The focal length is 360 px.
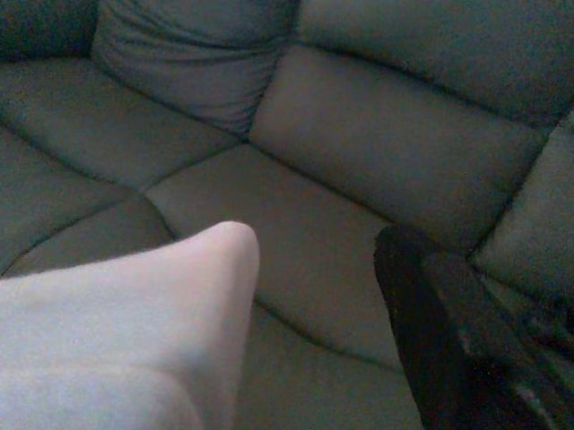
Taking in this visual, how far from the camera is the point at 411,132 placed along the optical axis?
24.05 inches

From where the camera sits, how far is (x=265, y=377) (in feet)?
1.311

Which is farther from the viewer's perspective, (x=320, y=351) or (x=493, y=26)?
(x=493, y=26)

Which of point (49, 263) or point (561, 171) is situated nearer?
point (49, 263)

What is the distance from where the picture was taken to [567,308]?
1.730 feet

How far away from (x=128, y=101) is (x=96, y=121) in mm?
94

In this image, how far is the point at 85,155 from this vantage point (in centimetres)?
60.8

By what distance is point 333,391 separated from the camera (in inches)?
15.96

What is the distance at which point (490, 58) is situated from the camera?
567mm

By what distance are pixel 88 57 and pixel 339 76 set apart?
0.604 meters

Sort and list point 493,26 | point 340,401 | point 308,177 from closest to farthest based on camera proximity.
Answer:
point 340,401 < point 493,26 < point 308,177

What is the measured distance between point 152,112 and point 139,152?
13.8 centimetres

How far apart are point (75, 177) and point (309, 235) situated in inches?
15.05

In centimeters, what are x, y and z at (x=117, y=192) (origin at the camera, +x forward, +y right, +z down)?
(56.6, -26.5, -3.0)

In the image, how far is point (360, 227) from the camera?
61.4 centimetres

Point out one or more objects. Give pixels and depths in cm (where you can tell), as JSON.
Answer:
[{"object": "white cloth", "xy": [135, 323]}, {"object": "grey-green sofa", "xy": [359, 134], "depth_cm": 63.6}]

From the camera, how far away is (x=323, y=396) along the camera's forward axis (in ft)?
1.304

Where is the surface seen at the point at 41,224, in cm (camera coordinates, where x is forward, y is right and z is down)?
(48.2, -32.8, 1.8)
